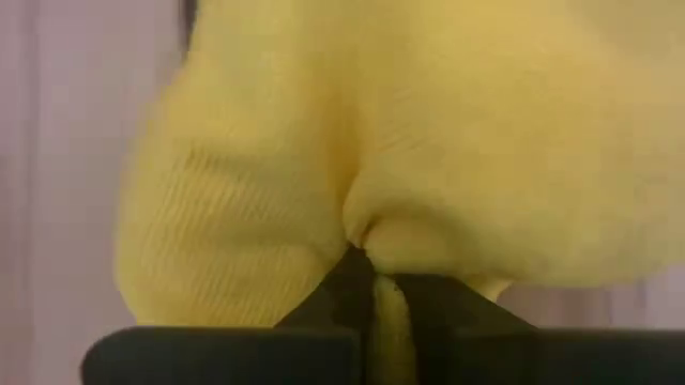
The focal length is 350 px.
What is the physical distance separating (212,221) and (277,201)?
0.055ft

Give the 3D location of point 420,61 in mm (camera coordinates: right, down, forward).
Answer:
(19, -34, 87)

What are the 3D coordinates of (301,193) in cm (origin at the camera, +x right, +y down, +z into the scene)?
(-1.1, 0.0, 8.9)

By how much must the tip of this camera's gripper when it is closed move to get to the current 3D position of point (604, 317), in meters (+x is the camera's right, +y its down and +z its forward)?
(0.073, 0.021, 0.001)

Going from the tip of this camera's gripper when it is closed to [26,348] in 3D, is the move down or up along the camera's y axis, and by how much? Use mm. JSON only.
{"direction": "down", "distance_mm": 24}

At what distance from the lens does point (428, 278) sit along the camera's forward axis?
7.8cm

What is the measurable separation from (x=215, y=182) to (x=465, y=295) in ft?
0.207

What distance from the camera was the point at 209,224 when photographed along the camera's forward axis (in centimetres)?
8.6

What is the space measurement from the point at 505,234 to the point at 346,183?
42 millimetres

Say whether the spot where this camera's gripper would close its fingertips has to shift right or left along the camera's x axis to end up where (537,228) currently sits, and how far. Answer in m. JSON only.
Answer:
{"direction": "right", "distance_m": 0.037}

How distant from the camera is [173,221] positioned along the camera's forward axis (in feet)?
0.282

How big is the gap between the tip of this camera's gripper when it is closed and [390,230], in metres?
0.023

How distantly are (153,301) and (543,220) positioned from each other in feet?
0.328

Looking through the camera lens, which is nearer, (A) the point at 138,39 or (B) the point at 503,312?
(B) the point at 503,312

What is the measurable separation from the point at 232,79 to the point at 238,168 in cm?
2.3

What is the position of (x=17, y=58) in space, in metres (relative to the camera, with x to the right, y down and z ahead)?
(-0.086, -0.036, 0.091)

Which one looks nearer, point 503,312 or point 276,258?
point 503,312

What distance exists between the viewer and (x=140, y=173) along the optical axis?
0.287 ft

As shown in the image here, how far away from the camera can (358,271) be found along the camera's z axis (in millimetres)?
81

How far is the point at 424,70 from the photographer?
8.7 cm

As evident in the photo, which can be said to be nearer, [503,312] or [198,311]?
[503,312]

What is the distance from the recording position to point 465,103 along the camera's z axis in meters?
0.087

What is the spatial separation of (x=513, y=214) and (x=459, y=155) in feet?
0.063

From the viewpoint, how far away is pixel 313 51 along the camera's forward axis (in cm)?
8.9

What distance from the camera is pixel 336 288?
0.235ft
